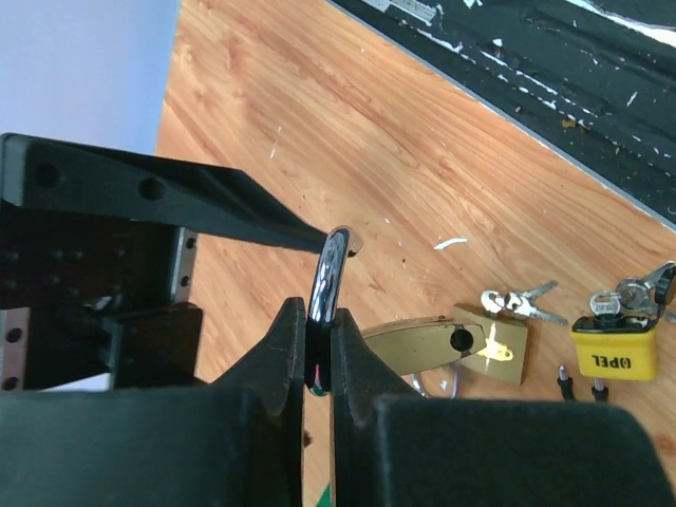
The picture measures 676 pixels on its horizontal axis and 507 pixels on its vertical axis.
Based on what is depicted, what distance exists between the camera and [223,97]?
0.615 metres

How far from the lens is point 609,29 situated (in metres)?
0.295

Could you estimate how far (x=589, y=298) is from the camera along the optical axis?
33.0 centimetres

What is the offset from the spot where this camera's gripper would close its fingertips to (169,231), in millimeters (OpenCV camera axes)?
(-72, -30, 60)

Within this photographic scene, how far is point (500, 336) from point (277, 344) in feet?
1.007

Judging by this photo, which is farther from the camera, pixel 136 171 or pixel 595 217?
pixel 595 217

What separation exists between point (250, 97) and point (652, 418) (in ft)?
1.693

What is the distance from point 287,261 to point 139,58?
0.472 metres

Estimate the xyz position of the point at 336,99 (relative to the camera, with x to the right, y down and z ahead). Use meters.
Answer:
(-0.002, -0.158, 0.470)

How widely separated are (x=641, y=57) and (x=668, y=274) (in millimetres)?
134

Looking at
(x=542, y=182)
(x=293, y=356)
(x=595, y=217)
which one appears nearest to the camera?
(x=293, y=356)

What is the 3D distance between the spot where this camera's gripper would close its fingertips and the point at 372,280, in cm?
33.0

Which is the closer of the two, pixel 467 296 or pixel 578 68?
pixel 578 68

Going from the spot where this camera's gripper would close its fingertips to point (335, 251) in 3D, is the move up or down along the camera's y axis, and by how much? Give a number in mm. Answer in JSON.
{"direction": "up", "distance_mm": 20}

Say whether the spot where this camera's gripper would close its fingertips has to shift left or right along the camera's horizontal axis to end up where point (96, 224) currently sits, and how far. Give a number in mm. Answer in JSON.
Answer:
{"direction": "left", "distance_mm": 86}

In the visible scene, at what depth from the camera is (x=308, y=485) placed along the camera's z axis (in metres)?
0.614

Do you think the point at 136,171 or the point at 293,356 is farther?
the point at 136,171

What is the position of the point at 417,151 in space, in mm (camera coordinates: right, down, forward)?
(71, -91, 412)

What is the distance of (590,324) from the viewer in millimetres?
315

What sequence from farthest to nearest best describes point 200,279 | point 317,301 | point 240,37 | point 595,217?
1. point 200,279
2. point 240,37
3. point 595,217
4. point 317,301

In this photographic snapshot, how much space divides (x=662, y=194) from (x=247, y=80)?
45.9 cm

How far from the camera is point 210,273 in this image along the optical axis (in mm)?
718

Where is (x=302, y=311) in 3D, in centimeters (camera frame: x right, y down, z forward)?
(-1.0, 1.7, 13.1)

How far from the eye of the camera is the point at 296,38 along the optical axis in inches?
19.61

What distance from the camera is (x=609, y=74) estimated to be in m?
0.299

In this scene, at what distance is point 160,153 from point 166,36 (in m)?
0.197

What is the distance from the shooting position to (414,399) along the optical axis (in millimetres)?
35
